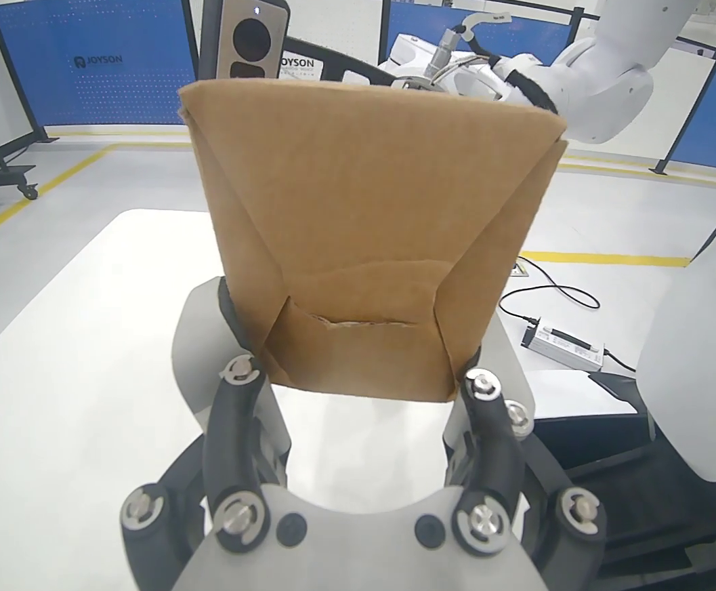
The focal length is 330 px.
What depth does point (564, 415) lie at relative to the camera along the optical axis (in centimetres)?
62.1

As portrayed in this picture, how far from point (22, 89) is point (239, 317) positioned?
4.026 m

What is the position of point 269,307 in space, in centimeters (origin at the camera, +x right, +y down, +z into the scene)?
(-2.7, 0.4, 9.8)

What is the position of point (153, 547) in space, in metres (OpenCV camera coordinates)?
(-0.043, 0.052, 0.063)

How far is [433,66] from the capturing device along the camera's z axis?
0.208 meters

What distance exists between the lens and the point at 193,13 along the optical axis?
2.265 m

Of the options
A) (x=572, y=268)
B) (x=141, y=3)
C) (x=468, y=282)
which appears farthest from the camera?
(x=141, y=3)

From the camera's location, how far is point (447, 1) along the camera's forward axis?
7.676 feet

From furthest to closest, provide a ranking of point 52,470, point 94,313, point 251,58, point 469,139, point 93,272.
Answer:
point 93,272 → point 94,313 → point 52,470 → point 251,58 → point 469,139

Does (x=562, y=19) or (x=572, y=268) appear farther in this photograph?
(x=562, y=19)

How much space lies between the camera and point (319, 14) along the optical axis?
2.308m

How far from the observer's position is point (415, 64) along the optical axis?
23.4 cm

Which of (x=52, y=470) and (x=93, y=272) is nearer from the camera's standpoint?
(x=52, y=470)

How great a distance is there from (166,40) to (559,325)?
10.592 ft

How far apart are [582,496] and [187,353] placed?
0.109 meters

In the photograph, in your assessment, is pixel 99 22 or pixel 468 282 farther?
pixel 99 22

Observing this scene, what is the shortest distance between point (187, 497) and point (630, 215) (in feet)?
9.807

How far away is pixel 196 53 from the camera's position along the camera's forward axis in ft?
7.968

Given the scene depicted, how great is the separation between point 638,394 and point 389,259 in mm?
882

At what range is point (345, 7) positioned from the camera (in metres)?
2.286

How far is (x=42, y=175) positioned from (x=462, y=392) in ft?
10.526

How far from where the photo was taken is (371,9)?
7.532ft

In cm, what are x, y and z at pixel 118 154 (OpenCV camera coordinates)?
(-192.2, -113.6, 255.7)
